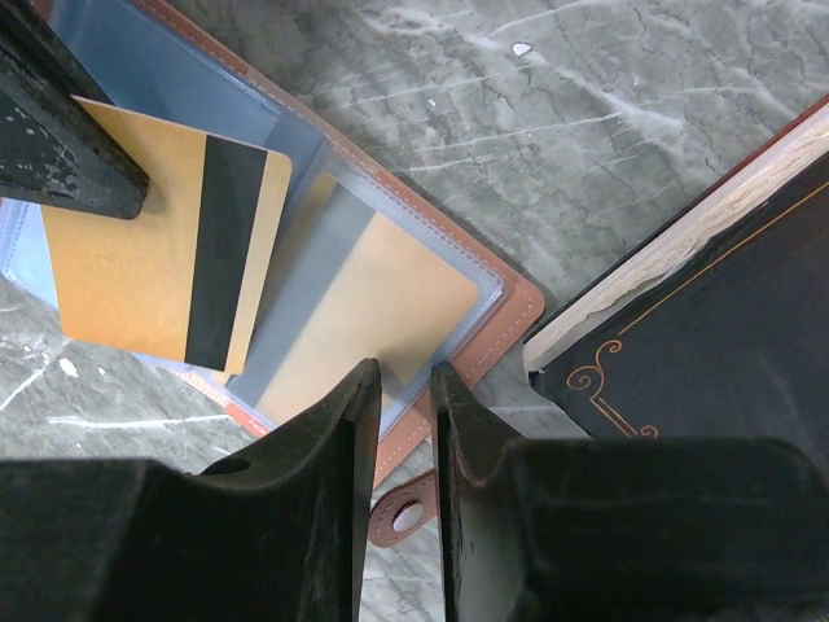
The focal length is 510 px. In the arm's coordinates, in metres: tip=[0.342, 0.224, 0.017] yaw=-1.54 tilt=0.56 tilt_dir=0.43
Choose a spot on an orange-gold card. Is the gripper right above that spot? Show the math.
Orange-gold card: at (143, 246)
Spot straight below the gripper: (417, 358)
Error right in the image ≈ -0.065 m
Error up in the image ≈ 0.038 m
Image right, in the arm's axes = (cos(yaw), sin(yaw)) = (cos(-1.54), sin(-1.54)) = (0.031, -1.000)
Image up, in the arm's axes = (-sin(yaw), cos(yaw)) = (1.000, 0.031)
Move = error right * image right + error up * image up = -0.065 * (0.031, -1.000) + 0.038 * (1.000, 0.031) = (0.036, 0.066) m
Goal = tip + move = (0.342, 0.224) + (0.036, 0.066) = (0.378, 0.290) m
Length of the move = sqrt(0.036^2 + 0.066^2) = 0.075 m
Lined up (within 0.02 m)? 0.075 >= 0.02, so no
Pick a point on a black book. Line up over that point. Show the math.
Black book: at (726, 323)
Spot straight below the gripper: (417, 358)
Error right in the image ≈ 0.077 m
Error up in the image ≈ 0.026 m
Image right, in the arm's axes = (cos(yaw), sin(yaw)) = (cos(-1.54), sin(-1.54)) = (0.031, -1.000)
Image up, in the arm's axes = (-sin(yaw), cos(yaw)) = (1.000, 0.031)
Move = error right * image right + error up * image up = 0.077 * (0.031, -1.000) + 0.026 * (1.000, 0.031) = (0.028, -0.076) m
Goal = tip + move = (0.342, 0.224) + (0.028, -0.076) = (0.370, 0.148) m
Length of the move = sqrt(0.028^2 + (-0.076)^2) = 0.081 m
Lined up already (within 0.02 m)? 0.081 >= 0.02, so no
